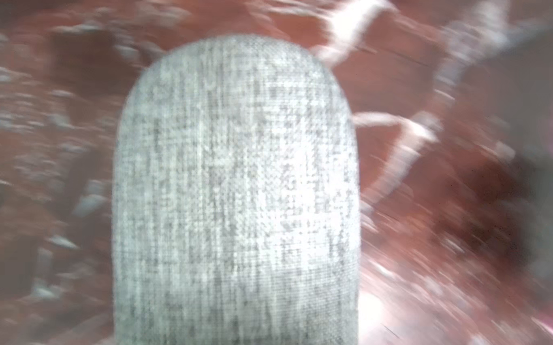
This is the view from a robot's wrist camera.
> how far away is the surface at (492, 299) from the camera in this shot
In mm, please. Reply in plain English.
The camera is separated from the surface at (492, 299) by 167 millimeters.
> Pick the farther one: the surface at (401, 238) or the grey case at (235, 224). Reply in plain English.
In terms of distance to the camera, between the surface at (401, 238) and the grey case at (235, 224) the larger belongs to the surface at (401, 238).
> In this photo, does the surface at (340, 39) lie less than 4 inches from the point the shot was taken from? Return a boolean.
false
